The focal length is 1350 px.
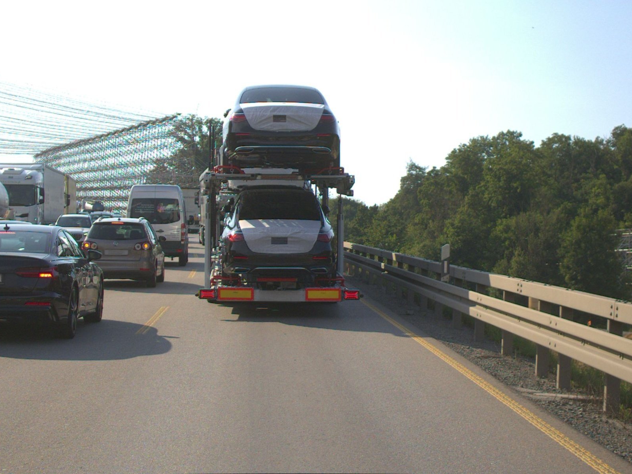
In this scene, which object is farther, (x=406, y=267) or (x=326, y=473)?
(x=406, y=267)

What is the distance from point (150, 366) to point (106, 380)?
1.28 meters

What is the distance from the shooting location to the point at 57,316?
52.3 feet

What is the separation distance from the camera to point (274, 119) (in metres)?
20.7

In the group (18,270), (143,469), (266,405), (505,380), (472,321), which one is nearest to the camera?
(143,469)

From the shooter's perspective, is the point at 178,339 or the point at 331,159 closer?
the point at 178,339

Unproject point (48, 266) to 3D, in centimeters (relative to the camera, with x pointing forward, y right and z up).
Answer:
(1600, -318, -35)

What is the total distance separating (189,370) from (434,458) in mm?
5368

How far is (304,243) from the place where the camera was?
20.8m

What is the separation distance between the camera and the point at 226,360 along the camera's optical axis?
14.8 m

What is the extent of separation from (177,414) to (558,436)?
3.01 m

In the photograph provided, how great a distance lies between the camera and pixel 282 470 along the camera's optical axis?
826 cm

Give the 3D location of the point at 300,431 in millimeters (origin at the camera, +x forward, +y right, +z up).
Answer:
(9827, -115, -1407)

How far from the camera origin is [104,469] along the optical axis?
8278mm

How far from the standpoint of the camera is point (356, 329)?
1933 centimetres

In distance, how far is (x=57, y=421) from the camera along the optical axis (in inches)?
400

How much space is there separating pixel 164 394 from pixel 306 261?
10911mm

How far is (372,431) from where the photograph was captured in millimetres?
10025

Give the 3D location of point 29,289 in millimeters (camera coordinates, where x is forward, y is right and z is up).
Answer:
(15833, -3358, -612)

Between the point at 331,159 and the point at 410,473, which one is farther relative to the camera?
the point at 331,159

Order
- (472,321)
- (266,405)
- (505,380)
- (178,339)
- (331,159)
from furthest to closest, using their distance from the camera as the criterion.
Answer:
(331,159) > (472,321) > (178,339) > (505,380) > (266,405)

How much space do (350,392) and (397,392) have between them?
0.43 m

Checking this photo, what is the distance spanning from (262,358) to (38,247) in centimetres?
317
